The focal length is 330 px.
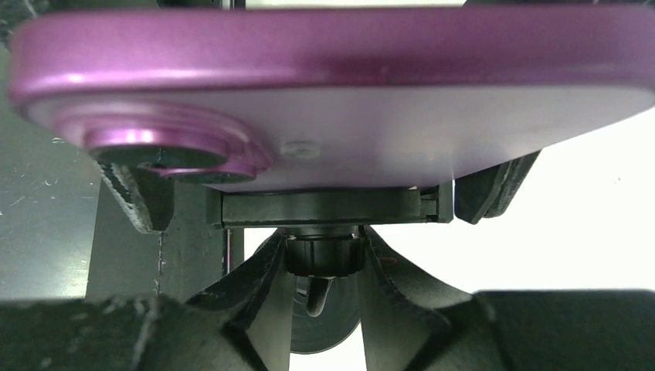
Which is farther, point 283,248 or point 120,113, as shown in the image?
point 283,248

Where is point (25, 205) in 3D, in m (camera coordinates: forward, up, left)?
(0.330, -0.017, 0.302)

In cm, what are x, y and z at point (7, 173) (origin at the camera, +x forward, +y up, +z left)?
(33.7, 1.5, 32.7)

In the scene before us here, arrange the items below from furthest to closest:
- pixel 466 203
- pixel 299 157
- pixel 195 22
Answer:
1. pixel 466 203
2. pixel 299 157
3. pixel 195 22

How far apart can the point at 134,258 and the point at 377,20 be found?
1.147 ft

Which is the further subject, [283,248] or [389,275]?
[283,248]

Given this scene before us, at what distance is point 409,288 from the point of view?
8.1 centimetres

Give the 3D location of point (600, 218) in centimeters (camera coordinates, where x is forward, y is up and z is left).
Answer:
(35.4, -3.2, -29.2)

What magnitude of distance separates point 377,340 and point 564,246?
13.25 inches

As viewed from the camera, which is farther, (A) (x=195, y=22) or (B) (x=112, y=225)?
(B) (x=112, y=225)

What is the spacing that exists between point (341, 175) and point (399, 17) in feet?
0.177

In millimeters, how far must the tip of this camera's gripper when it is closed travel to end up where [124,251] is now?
264

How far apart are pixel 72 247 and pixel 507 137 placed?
15.26 inches

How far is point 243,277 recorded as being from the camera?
0.300 ft

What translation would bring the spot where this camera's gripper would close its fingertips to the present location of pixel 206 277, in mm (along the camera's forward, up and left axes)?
(170, -67, 115)

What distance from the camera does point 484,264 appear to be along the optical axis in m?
0.334

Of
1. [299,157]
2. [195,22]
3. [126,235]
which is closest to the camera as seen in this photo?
[195,22]

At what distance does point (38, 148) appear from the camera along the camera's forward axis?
346 mm

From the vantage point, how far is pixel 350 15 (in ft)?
0.138

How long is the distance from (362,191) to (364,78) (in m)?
0.072

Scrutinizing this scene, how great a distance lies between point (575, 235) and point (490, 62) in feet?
1.291

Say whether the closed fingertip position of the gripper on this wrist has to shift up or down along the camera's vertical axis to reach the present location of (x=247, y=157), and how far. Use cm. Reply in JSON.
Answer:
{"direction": "up", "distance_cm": 2.4}

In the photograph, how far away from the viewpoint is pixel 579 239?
1.137ft

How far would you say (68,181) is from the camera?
1.108 feet

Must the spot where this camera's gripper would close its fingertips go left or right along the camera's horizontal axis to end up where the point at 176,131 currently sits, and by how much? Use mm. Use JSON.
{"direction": "left", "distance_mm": 21}

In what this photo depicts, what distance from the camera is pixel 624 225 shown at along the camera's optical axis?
353 mm

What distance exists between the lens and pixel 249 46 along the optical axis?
4.1 centimetres
